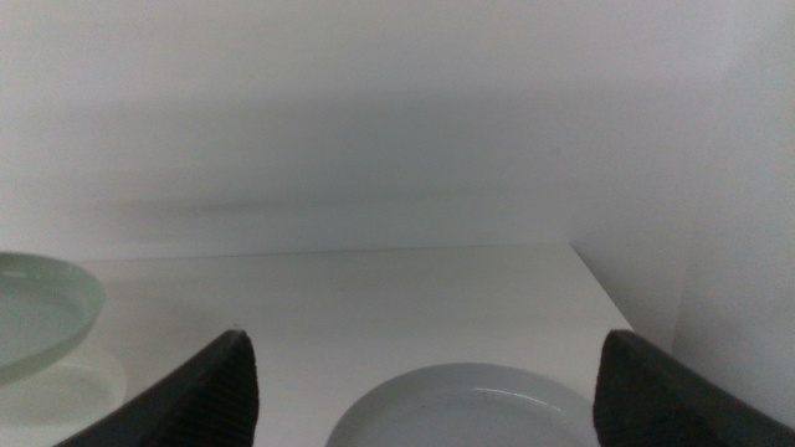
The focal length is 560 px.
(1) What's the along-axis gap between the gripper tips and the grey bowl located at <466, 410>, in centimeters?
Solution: Roughly 22.3 cm.
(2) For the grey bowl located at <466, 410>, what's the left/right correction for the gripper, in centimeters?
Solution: Right: 4.2 cm.
